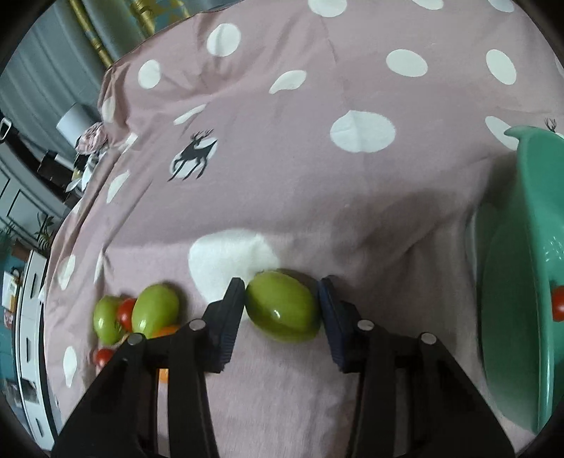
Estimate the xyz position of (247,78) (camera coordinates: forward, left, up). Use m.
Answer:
(0.321, 0.067, 0.277)

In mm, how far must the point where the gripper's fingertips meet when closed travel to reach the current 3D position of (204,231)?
80

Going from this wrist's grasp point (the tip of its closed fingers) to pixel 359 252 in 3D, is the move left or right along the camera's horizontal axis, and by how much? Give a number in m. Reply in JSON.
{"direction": "right", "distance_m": 0.039}

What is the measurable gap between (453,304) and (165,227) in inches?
8.90

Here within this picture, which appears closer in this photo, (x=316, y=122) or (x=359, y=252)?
(x=359, y=252)

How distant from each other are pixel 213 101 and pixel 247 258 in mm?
350

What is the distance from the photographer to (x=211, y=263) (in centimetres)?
13.6

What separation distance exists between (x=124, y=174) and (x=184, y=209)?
0.750 ft

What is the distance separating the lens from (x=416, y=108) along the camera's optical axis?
18.4 cm

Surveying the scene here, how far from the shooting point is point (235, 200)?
0.183 metres

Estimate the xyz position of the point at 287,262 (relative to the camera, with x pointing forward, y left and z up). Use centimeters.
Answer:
(12.3, -0.2, -1.9)

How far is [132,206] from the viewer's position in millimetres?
227

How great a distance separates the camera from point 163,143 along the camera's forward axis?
0.303 meters

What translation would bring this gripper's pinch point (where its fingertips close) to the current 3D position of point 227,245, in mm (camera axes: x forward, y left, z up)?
(2, 36, 27)

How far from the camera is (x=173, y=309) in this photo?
13.6cm

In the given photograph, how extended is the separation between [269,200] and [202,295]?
0.091 m

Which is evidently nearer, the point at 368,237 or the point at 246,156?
the point at 368,237

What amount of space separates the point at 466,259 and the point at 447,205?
0.038 metres

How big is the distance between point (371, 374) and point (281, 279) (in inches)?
2.72

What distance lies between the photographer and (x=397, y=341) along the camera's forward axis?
68 mm

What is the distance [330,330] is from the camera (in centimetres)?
8.7

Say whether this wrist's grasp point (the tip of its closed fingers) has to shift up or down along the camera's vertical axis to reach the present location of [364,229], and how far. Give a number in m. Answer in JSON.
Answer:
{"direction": "up", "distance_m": 0.037}

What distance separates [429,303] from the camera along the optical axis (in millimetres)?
89

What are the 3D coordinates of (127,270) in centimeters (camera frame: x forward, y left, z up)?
(16.4, 14.8, -3.8)

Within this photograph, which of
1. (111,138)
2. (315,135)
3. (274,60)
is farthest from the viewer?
(111,138)

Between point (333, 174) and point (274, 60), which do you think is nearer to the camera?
point (333, 174)

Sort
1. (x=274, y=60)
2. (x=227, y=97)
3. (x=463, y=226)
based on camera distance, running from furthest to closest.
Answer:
(x=227, y=97) → (x=274, y=60) → (x=463, y=226)
